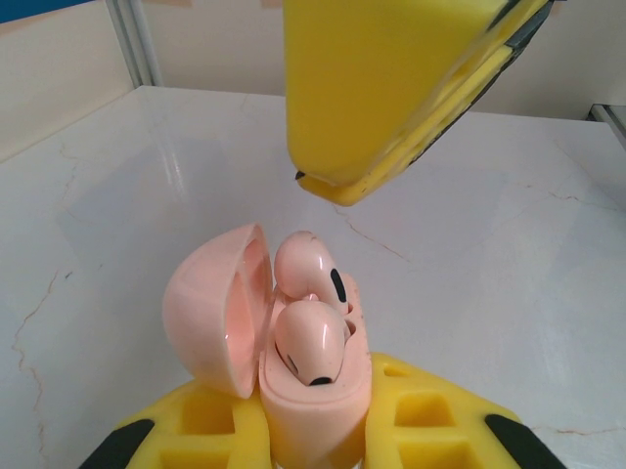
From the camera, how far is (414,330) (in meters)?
0.257

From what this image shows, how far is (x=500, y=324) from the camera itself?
0.258 metres

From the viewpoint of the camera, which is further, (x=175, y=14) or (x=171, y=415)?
(x=175, y=14)

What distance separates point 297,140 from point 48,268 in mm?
331

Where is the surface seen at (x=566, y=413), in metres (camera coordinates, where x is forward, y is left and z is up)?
(0.211, -0.140, -0.101)

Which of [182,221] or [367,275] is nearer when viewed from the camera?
[367,275]

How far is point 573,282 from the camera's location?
0.284 metres

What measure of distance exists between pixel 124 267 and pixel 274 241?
0.409 ft

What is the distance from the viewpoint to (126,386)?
0.234 metres

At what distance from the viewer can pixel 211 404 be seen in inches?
2.75

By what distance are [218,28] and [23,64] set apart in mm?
280

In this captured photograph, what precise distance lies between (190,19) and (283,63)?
170 millimetres

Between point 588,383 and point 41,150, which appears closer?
point 588,383

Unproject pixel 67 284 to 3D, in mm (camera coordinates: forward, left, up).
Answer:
(302, 196, -42)

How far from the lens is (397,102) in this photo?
0.063 metres

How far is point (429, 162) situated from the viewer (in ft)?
1.394

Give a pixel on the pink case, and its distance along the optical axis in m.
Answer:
(217,315), 0.060 m

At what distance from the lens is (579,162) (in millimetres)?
416
